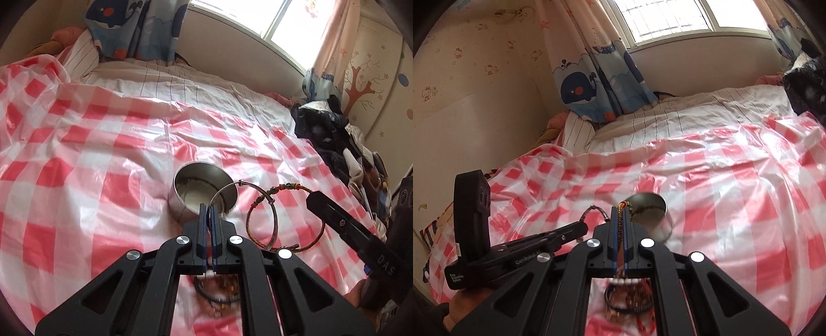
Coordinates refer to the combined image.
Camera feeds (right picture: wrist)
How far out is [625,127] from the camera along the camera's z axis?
29.48 inches

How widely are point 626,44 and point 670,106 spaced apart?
555 millimetres

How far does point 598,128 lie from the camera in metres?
0.91

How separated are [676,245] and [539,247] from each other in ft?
0.65

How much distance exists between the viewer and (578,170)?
0.58 m

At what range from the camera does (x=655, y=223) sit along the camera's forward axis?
0.919 feet

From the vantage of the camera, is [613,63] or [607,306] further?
[613,63]

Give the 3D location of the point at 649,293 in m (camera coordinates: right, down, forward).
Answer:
(0.038, 0.156, 0.161)

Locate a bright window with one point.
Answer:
(671, 20)

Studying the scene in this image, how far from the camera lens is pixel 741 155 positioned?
0.30 m

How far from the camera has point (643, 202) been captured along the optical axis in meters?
0.31

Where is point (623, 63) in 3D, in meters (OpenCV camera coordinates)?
(0.019, -0.634, 0.757)

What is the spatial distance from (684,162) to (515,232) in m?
0.51

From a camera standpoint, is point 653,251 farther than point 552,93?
No

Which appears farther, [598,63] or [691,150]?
[598,63]

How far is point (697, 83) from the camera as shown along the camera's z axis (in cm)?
77.6

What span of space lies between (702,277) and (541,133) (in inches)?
50.37

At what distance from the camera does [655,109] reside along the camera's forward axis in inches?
31.22
